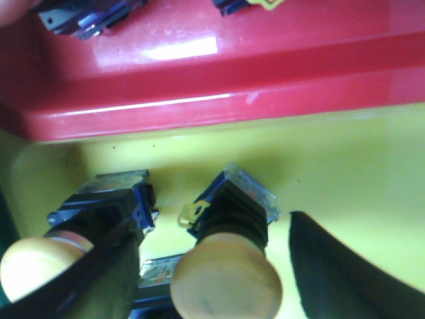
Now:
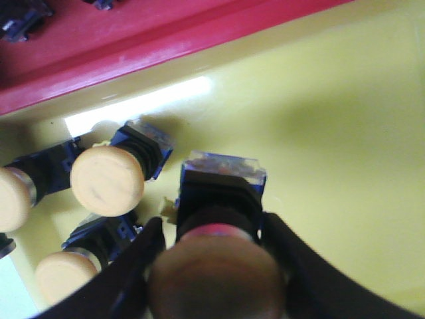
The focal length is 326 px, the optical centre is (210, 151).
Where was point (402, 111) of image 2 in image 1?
out of view
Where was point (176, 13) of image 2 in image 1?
[322, 34]
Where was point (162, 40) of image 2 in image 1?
[319, 82]
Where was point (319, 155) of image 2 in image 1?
out of view
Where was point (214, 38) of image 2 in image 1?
[400, 93]
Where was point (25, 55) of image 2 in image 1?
[93, 55]
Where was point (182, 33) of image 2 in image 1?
[353, 78]
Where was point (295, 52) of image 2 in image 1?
out of view
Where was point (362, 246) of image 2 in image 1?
out of view
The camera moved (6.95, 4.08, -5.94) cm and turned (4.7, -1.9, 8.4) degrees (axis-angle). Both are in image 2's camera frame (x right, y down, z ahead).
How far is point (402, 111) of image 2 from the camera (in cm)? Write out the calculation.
Same point in image 1: out of view, so can't triangulate
Estimated depth ≈ 21.5 cm
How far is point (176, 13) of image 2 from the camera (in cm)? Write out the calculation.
Same point in image 1: (322, 34)
Lens distortion: small
With the camera's turn undone = (322, 34) rotated by (-4.7, 1.9, -8.4) degrees = (315, 47)
Disparity in x = 315 − 176 = 139 px
Pixels from centre = 315 − 210 = 105 px
Depth = (focal length × move right − pixels from centre × move ahead) / disparity = (326 × 6.95 − 105 × (-5.94)) / 139 = (2265.7 − (-623.7)) / 139 = 2889.4 / 139 = 20.8 cm
